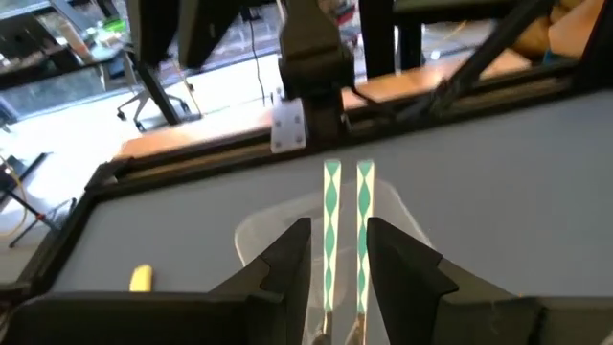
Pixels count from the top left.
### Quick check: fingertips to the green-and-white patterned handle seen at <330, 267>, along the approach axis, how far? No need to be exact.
102 millimetres

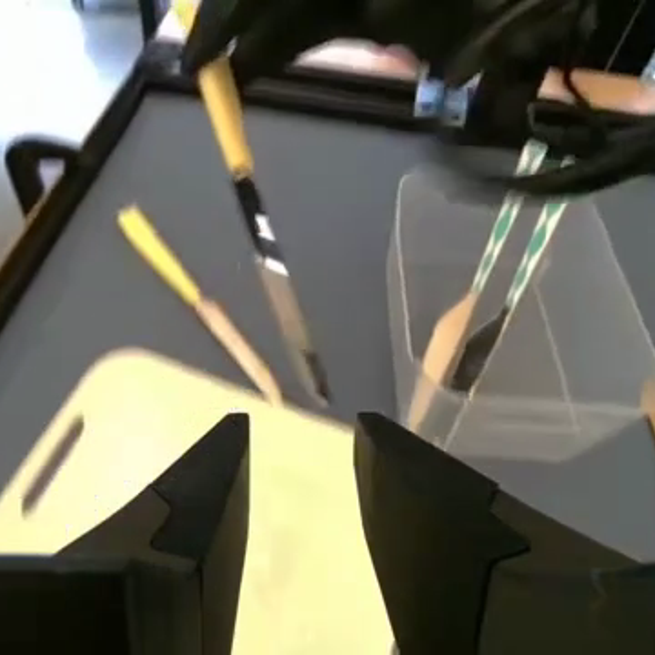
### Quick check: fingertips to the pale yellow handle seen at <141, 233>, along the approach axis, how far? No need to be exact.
385 millimetres

